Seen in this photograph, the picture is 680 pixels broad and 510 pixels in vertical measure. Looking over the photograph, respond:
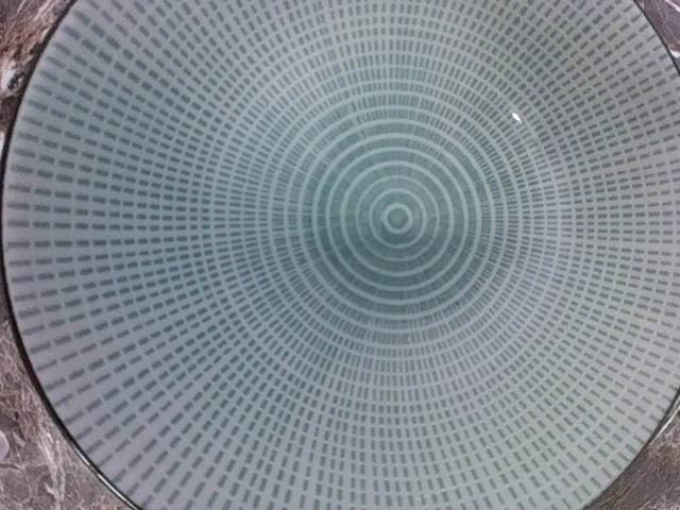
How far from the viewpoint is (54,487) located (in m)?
0.09

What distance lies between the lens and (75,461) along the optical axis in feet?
0.30
